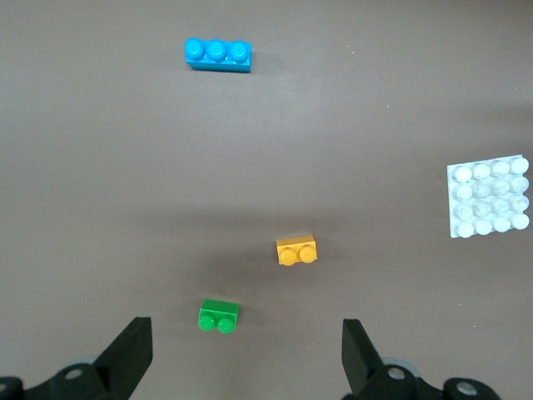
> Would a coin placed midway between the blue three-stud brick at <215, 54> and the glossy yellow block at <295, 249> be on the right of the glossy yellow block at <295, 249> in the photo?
no
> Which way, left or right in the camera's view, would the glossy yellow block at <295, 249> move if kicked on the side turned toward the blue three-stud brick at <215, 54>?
right
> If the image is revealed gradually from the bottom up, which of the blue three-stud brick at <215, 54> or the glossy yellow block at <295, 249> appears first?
the glossy yellow block
